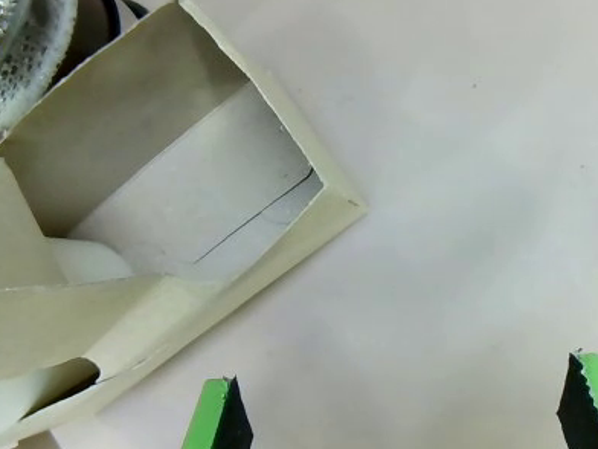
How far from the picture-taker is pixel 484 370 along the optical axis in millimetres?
221

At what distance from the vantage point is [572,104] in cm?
22.1

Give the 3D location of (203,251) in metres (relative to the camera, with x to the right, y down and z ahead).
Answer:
(-0.045, 0.012, 0.259)

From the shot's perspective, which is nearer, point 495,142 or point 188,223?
point 495,142

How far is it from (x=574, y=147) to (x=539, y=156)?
0.017 meters

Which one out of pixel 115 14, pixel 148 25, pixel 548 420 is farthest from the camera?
pixel 115 14

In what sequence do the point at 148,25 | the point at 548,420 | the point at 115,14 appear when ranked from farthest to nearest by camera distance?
the point at 115,14 → the point at 548,420 → the point at 148,25

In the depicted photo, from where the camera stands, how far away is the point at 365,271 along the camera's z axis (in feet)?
0.783

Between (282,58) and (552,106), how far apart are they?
12.7 cm

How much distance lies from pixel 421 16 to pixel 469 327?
0.472ft

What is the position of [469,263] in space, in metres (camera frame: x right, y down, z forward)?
(0.072, 0.016, 0.227)

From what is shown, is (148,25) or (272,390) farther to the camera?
(272,390)

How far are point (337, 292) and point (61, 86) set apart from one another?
5.58 inches

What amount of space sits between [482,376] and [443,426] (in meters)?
0.028

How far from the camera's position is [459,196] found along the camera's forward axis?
231 millimetres

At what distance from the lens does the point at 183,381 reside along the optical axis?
0.841 ft

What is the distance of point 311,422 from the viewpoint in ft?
0.783

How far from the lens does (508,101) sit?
0.750 ft

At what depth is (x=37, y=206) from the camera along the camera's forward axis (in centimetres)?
23.7

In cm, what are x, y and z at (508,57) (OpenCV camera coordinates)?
(9.3, -7.7, 23.0)

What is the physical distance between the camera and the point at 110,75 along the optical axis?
7.52 inches

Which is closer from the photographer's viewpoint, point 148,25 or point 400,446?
point 148,25

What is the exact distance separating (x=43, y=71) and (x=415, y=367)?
0.649 ft
